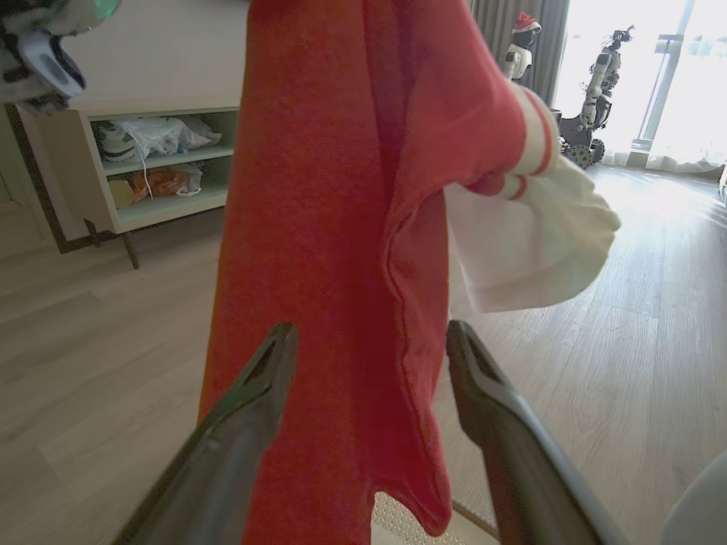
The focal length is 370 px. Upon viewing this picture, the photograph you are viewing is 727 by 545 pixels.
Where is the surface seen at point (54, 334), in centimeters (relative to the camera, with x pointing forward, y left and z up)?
(100.9, 83.3, -16.7)

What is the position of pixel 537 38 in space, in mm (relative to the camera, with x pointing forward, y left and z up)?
(2995, -1404, 1896)

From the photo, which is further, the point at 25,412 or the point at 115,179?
the point at 115,179

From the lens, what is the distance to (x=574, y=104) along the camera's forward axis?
297.9 cm

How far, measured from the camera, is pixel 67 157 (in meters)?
1.252

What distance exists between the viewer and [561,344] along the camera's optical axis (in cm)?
97.5

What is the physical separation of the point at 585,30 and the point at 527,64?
0.860 m

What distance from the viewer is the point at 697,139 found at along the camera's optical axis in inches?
111.24

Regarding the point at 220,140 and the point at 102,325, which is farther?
the point at 220,140

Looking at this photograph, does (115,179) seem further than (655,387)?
Yes

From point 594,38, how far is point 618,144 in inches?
35.49

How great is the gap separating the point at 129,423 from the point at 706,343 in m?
1.399

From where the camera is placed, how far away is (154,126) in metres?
1.306

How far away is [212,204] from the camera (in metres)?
1.502

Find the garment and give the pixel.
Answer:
(338,190)

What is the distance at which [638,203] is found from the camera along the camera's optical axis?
214.5 centimetres

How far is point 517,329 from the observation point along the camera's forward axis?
103.1 cm

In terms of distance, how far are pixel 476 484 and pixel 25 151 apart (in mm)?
1676
